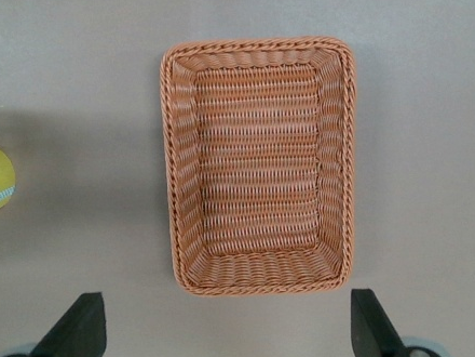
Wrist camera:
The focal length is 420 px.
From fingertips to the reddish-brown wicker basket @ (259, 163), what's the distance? 44.2 centimeters
